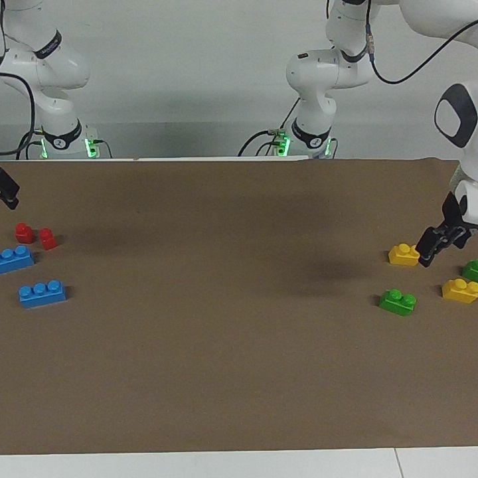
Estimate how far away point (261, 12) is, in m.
1.505
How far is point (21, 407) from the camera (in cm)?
82.6
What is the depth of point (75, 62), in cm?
108.9
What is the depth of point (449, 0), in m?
0.678
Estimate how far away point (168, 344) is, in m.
0.910
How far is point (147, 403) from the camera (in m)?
0.838
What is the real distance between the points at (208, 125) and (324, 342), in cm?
128.9
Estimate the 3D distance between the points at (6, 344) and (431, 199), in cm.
118.0
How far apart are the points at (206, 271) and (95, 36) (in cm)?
108.3
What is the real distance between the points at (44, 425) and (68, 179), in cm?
67.3
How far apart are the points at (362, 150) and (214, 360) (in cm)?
163.5
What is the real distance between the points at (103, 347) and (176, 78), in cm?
122.6
